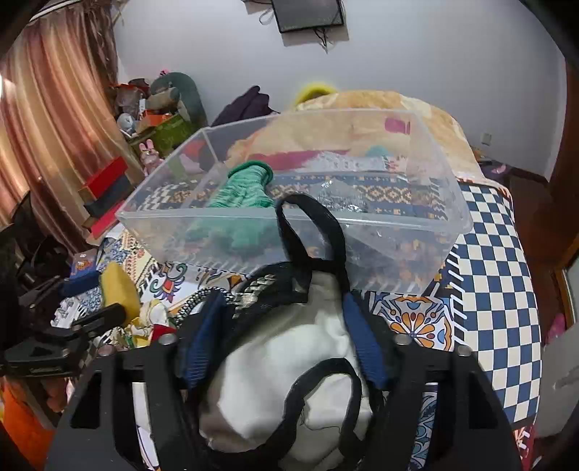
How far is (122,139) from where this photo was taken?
1291mm

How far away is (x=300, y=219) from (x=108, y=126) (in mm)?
1945

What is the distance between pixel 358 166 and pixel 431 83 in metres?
1.424

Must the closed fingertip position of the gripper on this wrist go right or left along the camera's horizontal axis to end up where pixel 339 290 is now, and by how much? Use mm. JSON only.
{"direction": "right", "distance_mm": 28}

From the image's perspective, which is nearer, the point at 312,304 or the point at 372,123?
the point at 312,304

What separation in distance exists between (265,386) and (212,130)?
0.897ft

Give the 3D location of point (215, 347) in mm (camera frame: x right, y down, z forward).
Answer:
(-29, 45, 84)

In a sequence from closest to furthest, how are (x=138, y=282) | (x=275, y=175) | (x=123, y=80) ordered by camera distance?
1. (x=138, y=282)
2. (x=275, y=175)
3. (x=123, y=80)

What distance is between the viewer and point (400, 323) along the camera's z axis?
125 mm

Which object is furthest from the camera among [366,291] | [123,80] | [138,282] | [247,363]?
[123,80]

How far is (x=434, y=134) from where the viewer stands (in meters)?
0.504

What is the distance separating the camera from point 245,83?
4.233ft

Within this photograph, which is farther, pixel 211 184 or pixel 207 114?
pixel 207 114

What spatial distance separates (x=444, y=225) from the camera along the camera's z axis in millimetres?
80

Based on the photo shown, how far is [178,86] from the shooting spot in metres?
1.253

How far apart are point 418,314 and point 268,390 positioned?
107mm

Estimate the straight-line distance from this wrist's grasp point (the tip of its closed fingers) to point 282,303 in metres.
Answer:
0.033

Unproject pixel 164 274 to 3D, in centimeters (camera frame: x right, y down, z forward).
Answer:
(-12.1, 3.4, 20.6)

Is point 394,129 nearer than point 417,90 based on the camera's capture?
Yes

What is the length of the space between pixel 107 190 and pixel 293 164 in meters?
1.076

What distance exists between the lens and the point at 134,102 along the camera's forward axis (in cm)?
129.9

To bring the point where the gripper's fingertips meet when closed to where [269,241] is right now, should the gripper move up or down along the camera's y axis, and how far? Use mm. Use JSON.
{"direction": "up", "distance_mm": 36}

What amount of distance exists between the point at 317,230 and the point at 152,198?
0.174 meters

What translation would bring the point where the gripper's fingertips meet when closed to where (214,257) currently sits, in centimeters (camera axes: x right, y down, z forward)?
(-5.5, -2.3, 4.0)

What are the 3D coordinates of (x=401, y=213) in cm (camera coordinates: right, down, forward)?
(10.6, -2.4, 18.1)

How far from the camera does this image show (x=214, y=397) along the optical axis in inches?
2.93

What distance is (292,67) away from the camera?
1139 millimetres
